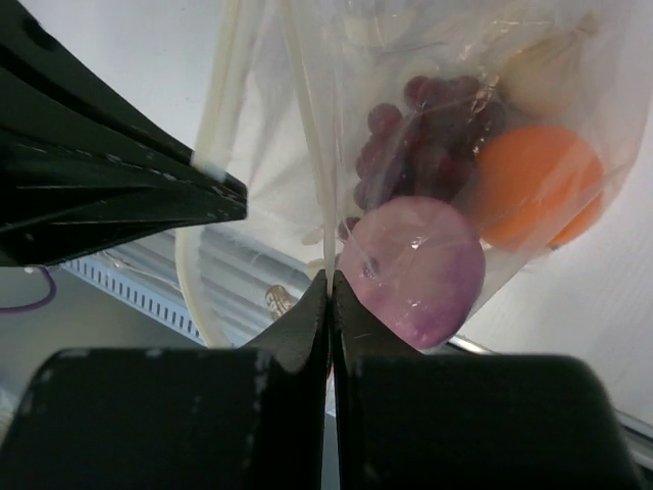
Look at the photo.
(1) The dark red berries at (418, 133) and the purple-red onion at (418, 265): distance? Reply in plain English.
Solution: About 118mm apart.
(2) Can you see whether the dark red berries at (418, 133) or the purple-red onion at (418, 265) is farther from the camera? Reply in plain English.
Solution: The dark red berries sits farther back.
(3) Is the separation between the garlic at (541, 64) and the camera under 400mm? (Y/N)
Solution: Y.
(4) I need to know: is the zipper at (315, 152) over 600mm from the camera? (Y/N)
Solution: N.
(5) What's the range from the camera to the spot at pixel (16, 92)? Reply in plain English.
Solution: The depth is 115mm.
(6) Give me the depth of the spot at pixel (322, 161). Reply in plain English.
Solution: Roughly 316mm from the viewpoint.
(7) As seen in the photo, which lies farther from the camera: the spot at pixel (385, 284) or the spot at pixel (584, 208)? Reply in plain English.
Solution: I think the spot at pixel (584, 208).
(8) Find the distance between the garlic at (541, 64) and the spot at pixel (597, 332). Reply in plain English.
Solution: About 199mm.
